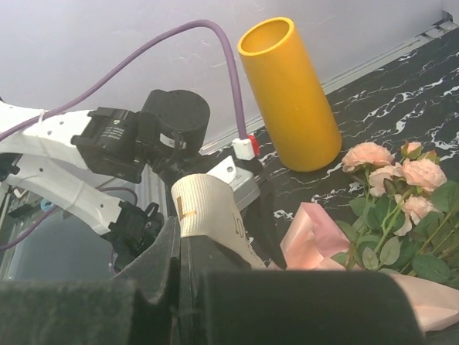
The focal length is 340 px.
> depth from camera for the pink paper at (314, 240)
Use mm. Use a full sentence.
The scene depth at the pink paper at (314, 240) is 483 mm.
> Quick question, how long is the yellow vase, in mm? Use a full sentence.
The span of the yellow vase along its longest direction is 279 mm.
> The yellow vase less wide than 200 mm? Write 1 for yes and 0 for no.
1
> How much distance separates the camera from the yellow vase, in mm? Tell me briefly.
The scene depth at the yellow vase is 513 mm.
